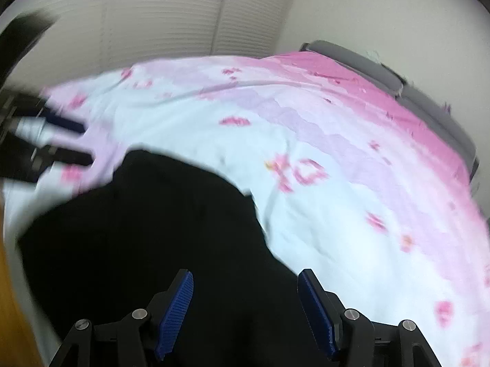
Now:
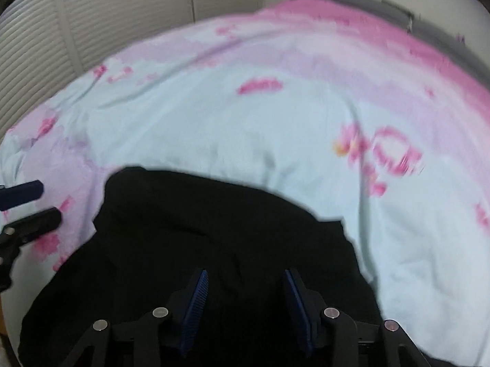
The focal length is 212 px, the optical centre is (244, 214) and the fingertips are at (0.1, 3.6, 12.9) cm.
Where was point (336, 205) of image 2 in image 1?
[255, 191]
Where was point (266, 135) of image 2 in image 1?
[226, 148]
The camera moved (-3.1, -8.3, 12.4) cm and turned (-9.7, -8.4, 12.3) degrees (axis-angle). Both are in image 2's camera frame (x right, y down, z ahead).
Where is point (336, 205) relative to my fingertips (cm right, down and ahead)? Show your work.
Match in image 1: (255, 191)
Lens distortion: too large to triangulate
Depth ≈ 15.9 cm
Right of the camera ≈ 7.4 cm
Down from the camera ≈ -0.7 cm
From the fingertips = (right, down, depth) - fingertips = (7.4, -0.7, 15.9) - (0.1, 3.6, 12.9) = (7.3, -4.3, 3.0) cm
Between the fingers? no
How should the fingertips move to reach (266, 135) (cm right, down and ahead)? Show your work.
Match in image 1: (226, 148)
Lens distortion: too large to triangulate
Depth ≈ 20.0 cm
Right of the camera ≈ 2.2 cm
Down from the camera ≈ -8.0 cm
From the fingertips = (right, down, depth) - fingertips = (2.2, -8.0, 20.0) - (0.1, 3.6, 12.9) = (2.1, -11.6, 7.1) cm
Between the fingers? no
